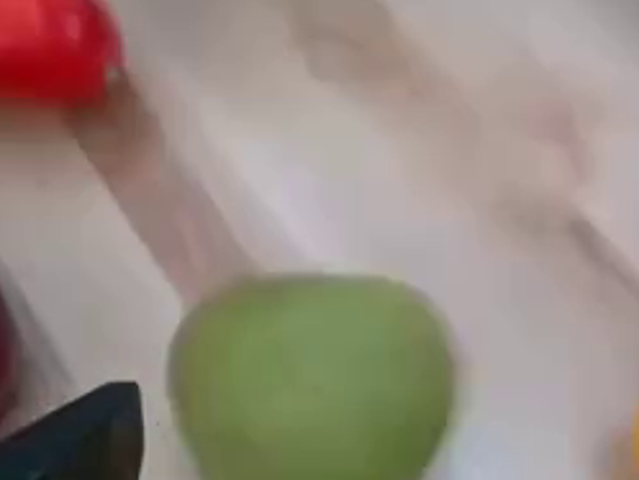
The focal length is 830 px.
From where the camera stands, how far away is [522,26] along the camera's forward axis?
0.328 metres

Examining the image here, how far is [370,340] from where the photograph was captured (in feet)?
0.678

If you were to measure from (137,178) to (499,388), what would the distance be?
149 millimetres

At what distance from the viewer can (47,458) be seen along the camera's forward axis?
0.261ft

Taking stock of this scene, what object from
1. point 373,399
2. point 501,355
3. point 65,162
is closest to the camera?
point 373,399

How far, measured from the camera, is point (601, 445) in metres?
0.257

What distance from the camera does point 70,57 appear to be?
288 mm

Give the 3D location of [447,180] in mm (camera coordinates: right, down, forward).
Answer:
(46, -21, 301)

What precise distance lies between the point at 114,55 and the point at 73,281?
0.082m

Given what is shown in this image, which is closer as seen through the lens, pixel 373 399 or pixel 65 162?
pixel 373 399

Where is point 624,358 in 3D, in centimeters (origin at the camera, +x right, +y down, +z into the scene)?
(10.0, 3.9, 26.9)

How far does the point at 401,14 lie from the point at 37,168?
15.3cm

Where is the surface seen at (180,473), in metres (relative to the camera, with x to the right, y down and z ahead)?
(-0.044, 0.074, 0.261)

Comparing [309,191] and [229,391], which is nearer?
[229,391]

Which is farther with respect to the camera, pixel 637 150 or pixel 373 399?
pixel 637 150

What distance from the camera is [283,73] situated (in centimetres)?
32.4

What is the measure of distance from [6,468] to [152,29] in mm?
283

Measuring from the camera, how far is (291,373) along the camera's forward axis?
203mm

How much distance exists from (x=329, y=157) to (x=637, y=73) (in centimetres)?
12.2

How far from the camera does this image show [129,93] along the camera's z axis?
12.76 inches

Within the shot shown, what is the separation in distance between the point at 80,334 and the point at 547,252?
163mm

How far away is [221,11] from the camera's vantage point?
33.9 cm

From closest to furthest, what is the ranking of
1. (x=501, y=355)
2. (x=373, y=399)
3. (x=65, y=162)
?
(x=373, y=399) → (x=501, y=355) → (x=65, y=162)
